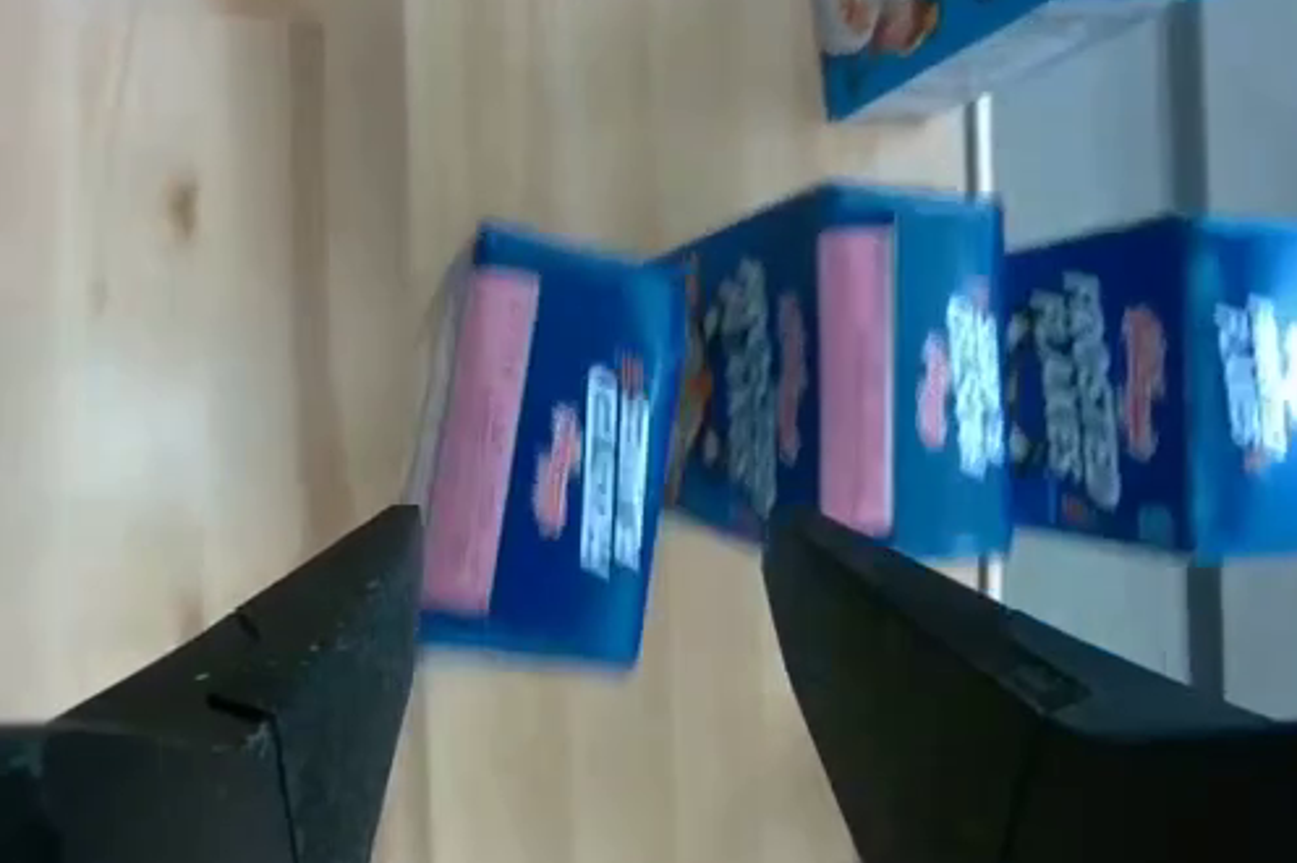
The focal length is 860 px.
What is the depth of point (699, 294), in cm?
20.6
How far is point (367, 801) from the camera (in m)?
0.082
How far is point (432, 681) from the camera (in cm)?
26.0
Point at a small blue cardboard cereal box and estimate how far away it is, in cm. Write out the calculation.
Position in the image: (1175, 380)
Opposite edges: (1175, 215), (1175, 547)
Size in pixels = 547 - 215 = 332 px
Physical size ≈ 6.9 cm
Distance = focal length × physical size / size in pixels = 860 × 6.9 / 332 = 17.9 cm
